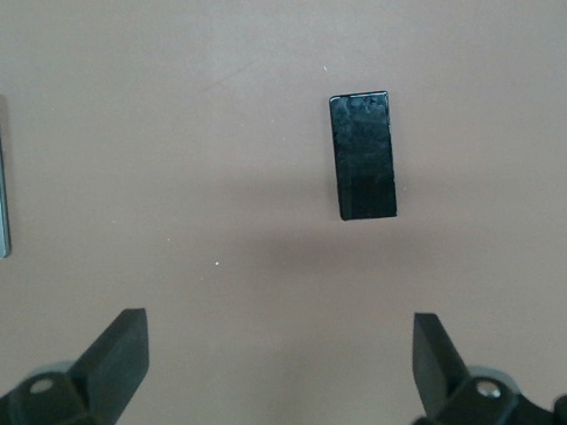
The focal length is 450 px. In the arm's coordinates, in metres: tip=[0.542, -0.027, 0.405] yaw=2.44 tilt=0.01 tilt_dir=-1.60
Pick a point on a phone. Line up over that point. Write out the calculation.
Phone: at (362, 139)
Going straight down, the gripper lands at: (305, 171)
Offset right in the picture ≈ 0.069 m
Offset up in the picture ≈ 0.040 m
Picture right, in the arm's axes = (cos(yaw), sin(yaw)) = (cos(2.44), sin(2.44)) = (-0.764, 0.645)
Picture up, in the arm's axes = (-sin(yaw), cos(yaw)) = (-0.645, -0.764)
Move = offset right · picture right + offset up · picture up = 0.069 · (-0.764, 0.645) + 0.040 · (-0.645, -0.764) = (-0.079, 0.014) m
Target = tip + move = (0.542, -0.027) + (-0.079, 0.014) = (0.463, -0.013) m
Length of the move = √((-0.079)² + 0.014²) = 0.080 m
Lined up already (within 0.02 m)? 0.080 ≥ 0.02, so no
